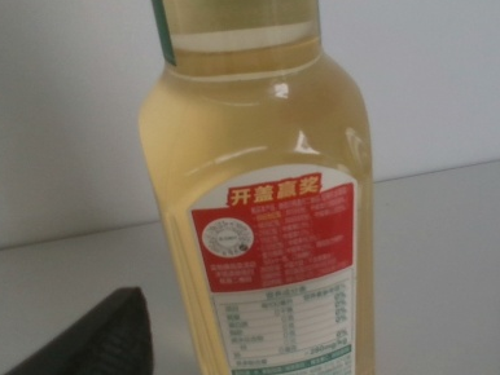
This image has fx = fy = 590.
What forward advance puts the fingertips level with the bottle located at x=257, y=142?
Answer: 3.1 cm
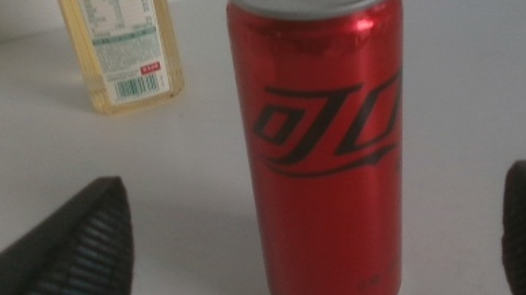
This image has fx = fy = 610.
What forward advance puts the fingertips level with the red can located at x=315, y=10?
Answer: 6.7 cm
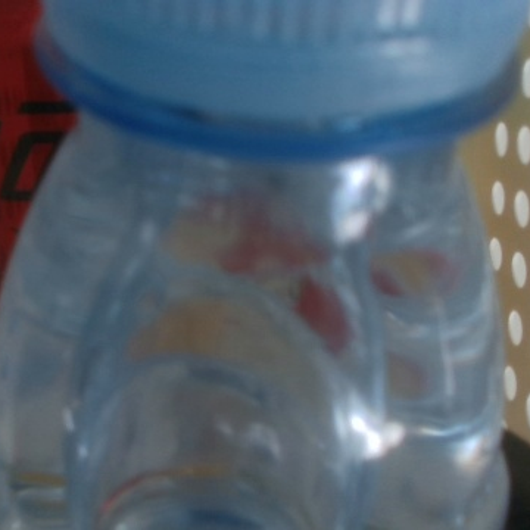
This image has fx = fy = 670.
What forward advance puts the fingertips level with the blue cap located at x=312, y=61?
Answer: 10.7 cm
